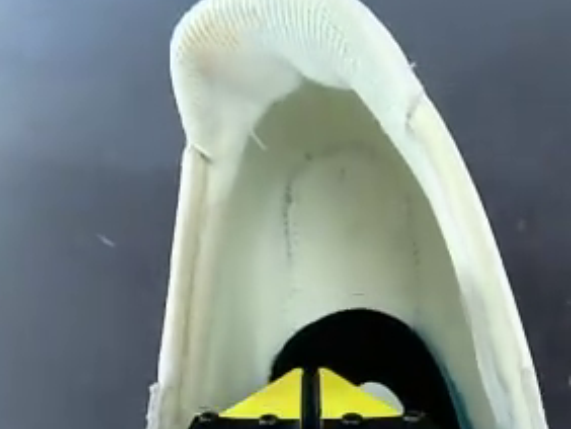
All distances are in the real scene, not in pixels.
Straight-line distance, pixel (37,363) to pixel (569,37): 34 centimetres.
Straight-line distance, pixel (460,144) to pixel (154,251): 15 centimetres.
Straight-line distance, pixel (569,425) to pixel (371,9): 23 centimetres.
The distance between the lens and pixel (11,25) is 33 centimetres.
The camera sees pixel (154,251) at a depth of 20 centimetres.
In camera coordinates, pixel (569,37) has a depth of 18 centimetres.
